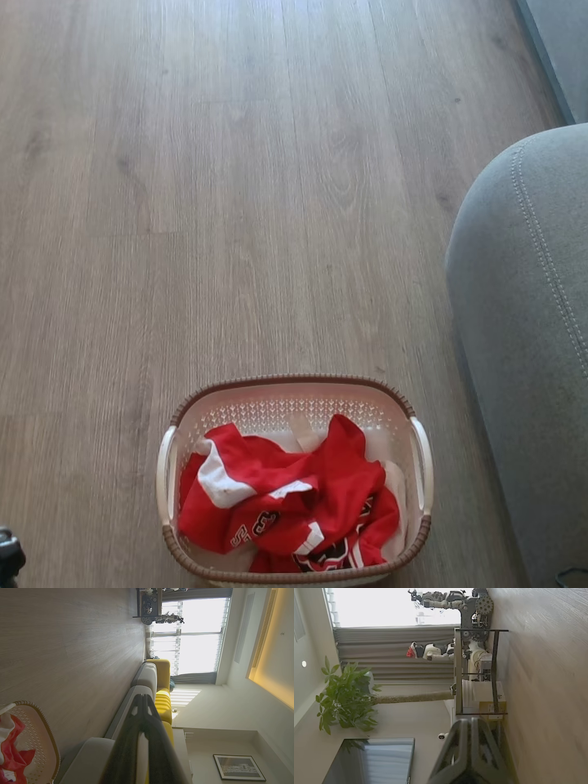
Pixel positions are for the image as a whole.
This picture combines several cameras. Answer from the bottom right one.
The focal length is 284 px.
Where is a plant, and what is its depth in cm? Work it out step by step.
Position in the image: (349, 699)
Edges: (315, 697), (369, 692)
Size in the image = √((369 − 315)² + (697 − 692)²) = 54 px
Actual size ≈ 72.3 cm
Distance = focal length × actual size ÷ size in the image = 284 × 72.3 ÷ 54 = 380.2 cm
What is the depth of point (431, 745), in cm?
303.7
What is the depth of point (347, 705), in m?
3.71
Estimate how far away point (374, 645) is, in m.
4.24
